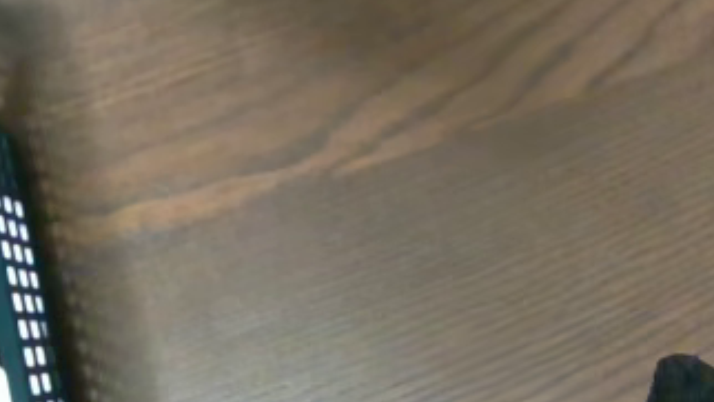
The spot at pixel (502, 116) is how far from the spot at pixel (222, 365) in cm?
~19.4 cm
Give me the range from the camera to the spot at pixel (502, 116). [cm]
~38.8 cm
Is the spot at pixel (602, 49) more than 60 cm from where the picture was taken? Reply YES or NO.
NO
The spot at pixel (225, 383) is how far from the camera in cm?
~36.4 cm
How far away does the spot at pixel (222, 365) sit from the point where this was shot in cm?
~36.5 cm
What depth would a depth sensor at the camera report for the spot at pixel (395, 225) in cm?
~37.8 cm
